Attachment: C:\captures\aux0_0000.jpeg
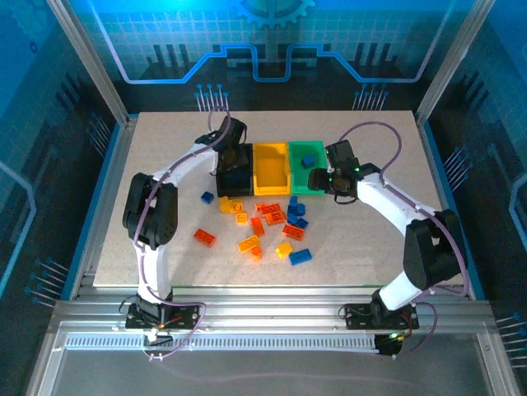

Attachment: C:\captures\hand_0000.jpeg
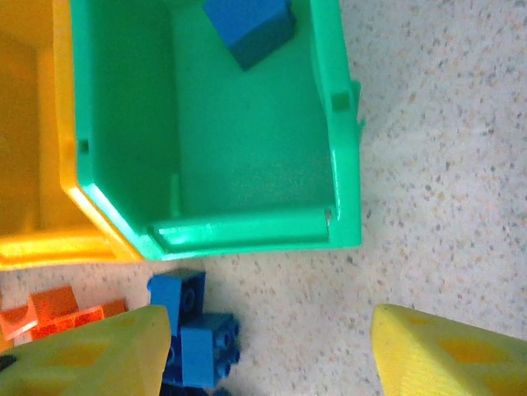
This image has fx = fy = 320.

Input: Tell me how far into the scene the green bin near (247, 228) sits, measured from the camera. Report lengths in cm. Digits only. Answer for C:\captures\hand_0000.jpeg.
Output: 16
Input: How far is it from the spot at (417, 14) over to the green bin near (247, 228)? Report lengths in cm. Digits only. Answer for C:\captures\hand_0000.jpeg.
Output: 16
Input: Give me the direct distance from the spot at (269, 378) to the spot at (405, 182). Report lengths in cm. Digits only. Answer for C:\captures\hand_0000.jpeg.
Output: 14
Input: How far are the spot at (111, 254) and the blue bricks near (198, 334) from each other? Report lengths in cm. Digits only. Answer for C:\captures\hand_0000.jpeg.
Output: 7
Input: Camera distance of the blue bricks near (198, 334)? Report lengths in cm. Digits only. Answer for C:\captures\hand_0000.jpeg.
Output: 18
